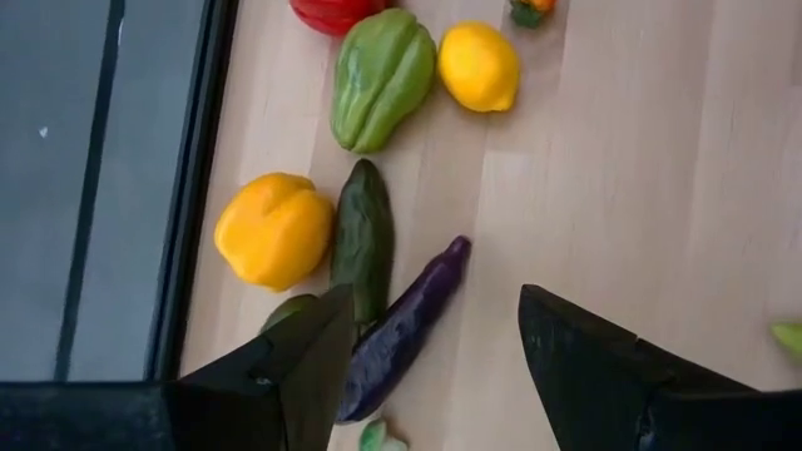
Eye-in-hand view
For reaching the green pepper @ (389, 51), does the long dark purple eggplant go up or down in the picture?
up
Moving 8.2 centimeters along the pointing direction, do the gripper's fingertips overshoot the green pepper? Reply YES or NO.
NO.
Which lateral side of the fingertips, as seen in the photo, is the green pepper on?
left
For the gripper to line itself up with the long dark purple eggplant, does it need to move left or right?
left
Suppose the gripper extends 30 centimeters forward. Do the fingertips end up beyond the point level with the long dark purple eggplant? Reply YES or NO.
YES.
